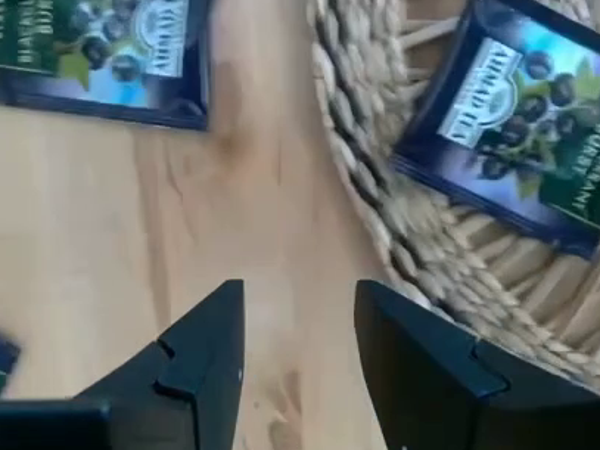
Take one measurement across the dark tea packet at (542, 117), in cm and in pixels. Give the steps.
Physical span ~ 6.4 cm
Edge pixels: (493, 216), (588, 28)
Span in the image = sqrt((588 - 493)**2 + (216 - 28)**2) = 211 px
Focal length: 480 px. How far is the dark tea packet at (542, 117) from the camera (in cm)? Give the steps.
Distance = focal length * physical span / span in the image = 480 * 6.4 / 211 = 14.6 cm
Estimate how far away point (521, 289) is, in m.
0.165
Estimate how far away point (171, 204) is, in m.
0.164
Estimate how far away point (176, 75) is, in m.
0.154
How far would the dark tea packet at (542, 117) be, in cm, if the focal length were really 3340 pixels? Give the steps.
Distance = focal length * physical span / span in the image = 3340 * 6.4 / 211 = 101.3 cm
